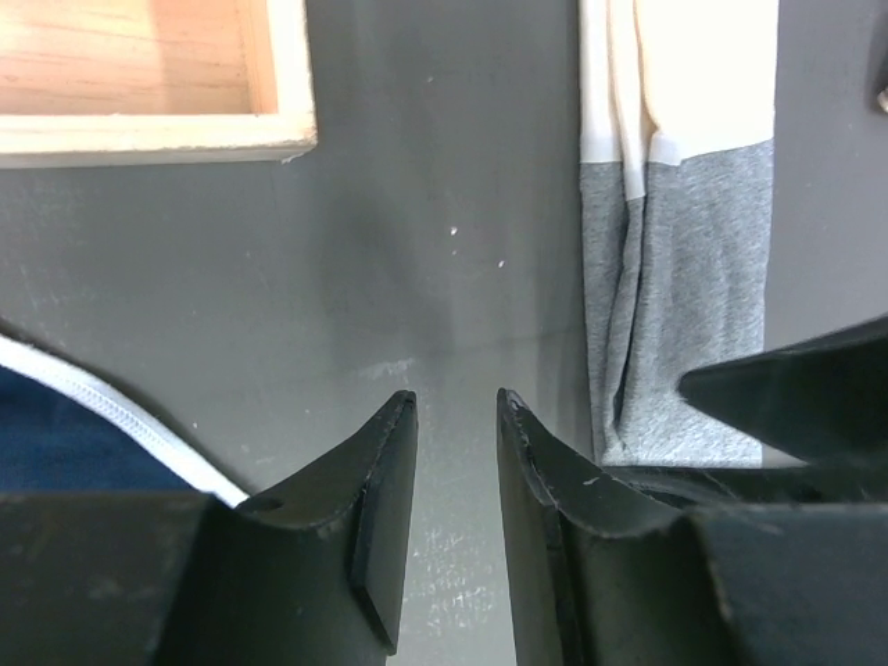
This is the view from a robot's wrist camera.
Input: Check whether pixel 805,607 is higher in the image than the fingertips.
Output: no
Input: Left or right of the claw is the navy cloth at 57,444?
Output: left
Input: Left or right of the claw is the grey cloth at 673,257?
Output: right
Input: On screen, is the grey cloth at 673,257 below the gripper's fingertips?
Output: no
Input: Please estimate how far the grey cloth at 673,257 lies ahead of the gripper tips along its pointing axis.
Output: ~7.1 cm
